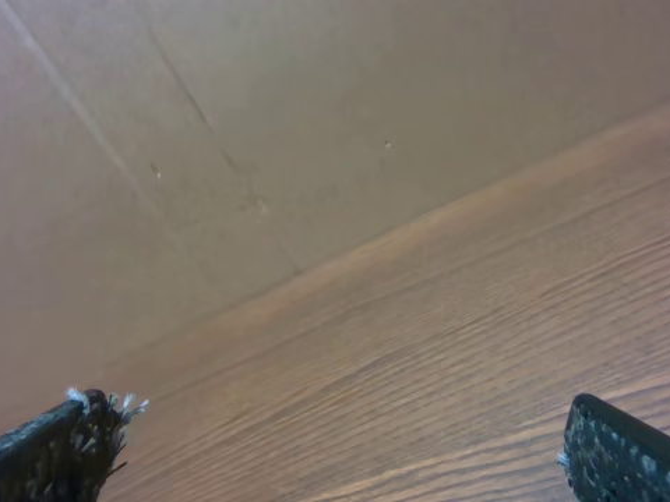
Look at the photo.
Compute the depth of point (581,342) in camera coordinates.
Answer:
around 31.2 cm
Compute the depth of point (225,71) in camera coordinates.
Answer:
around 56.3 cm
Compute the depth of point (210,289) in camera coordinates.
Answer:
around 69.4 cm
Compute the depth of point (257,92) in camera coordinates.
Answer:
around 57.2 cm
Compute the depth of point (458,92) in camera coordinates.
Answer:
around 55.8 cm
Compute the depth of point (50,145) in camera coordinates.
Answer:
around 61.3 cm
